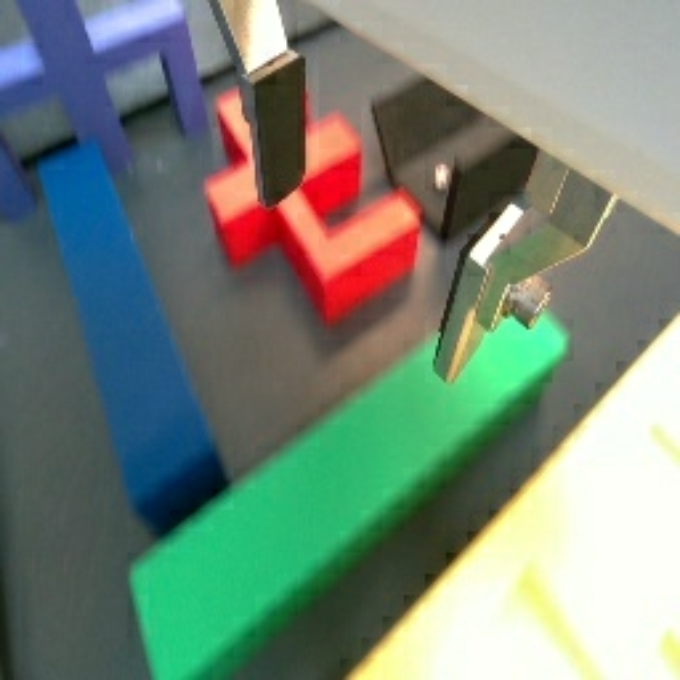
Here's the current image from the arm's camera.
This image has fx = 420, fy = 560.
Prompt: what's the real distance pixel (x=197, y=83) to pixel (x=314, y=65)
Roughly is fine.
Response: 11 cm

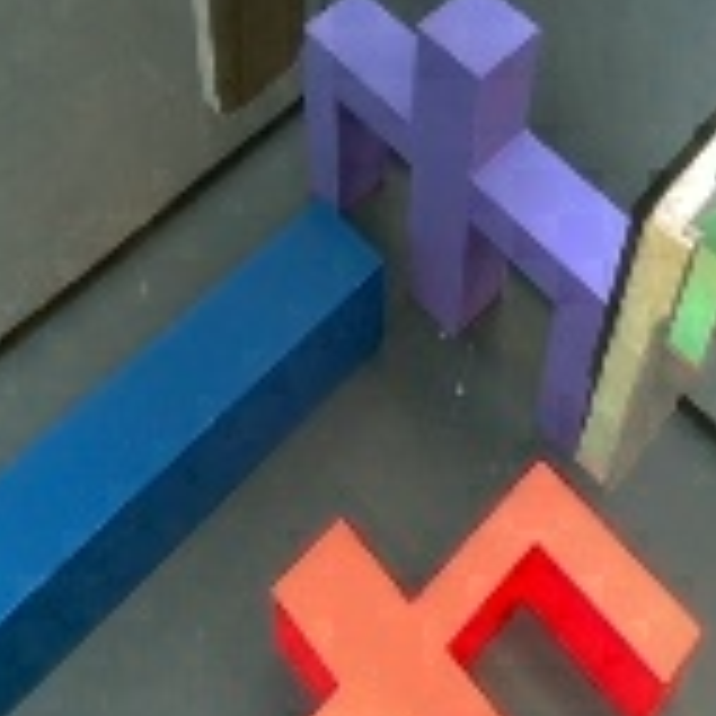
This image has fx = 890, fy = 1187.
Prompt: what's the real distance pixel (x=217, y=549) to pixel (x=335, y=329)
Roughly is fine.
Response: 7 cm

